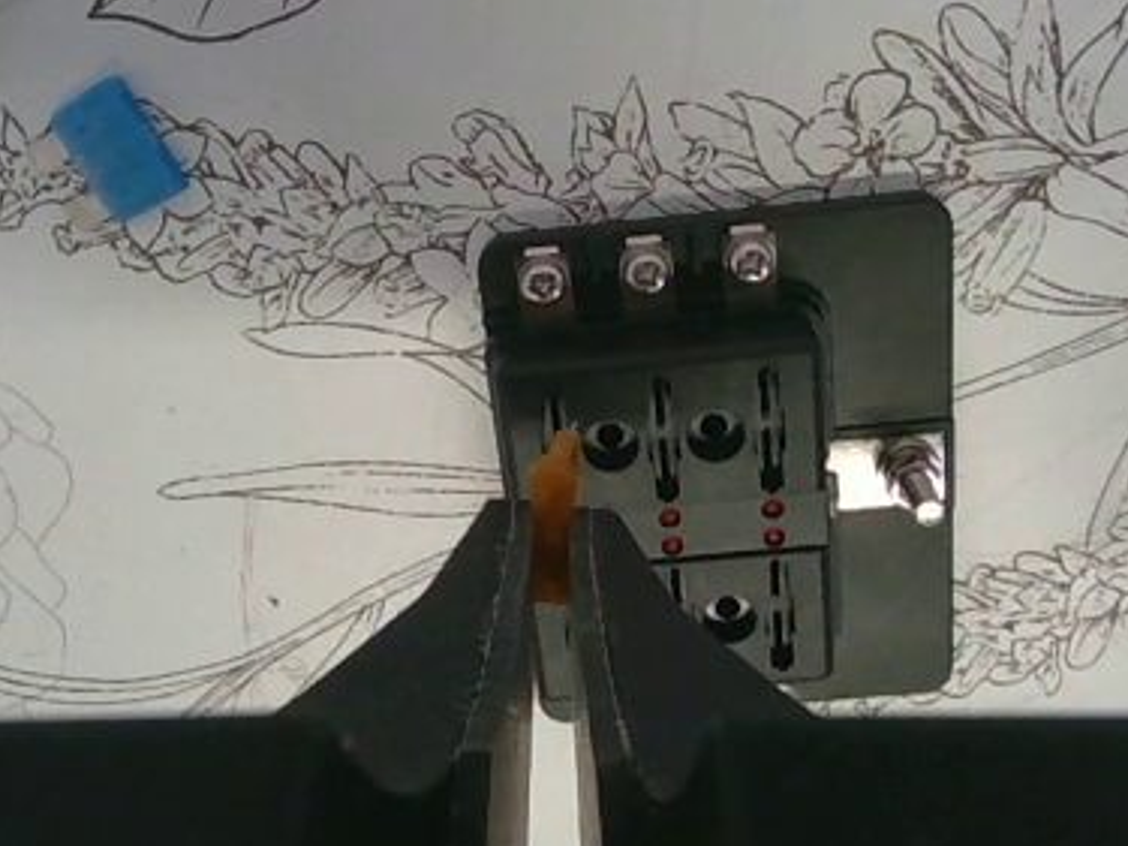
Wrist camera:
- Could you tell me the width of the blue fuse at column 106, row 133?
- 13 mm
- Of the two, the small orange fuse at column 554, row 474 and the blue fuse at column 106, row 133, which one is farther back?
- the blue fuse
